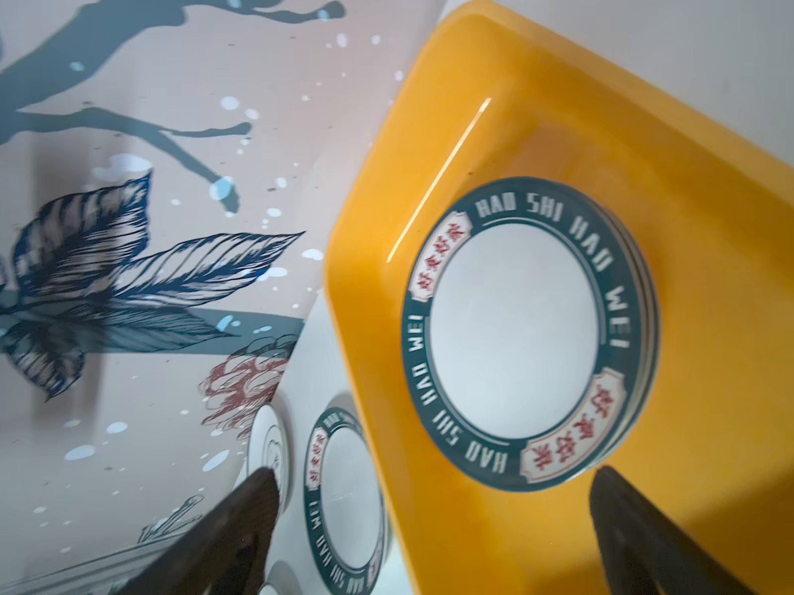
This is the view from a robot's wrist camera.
Input: Suppose someone pokes the plate at x=531, y=321 so it slides right in the picture; does it go away from the centre or toward the centre of the frame?
Output: Away from the centre
Input: Suppose another picture is butted against this photo's right edge. Is the plate at x=531, y=321 nearer that shared border than the opposite edge?
Output: Yes
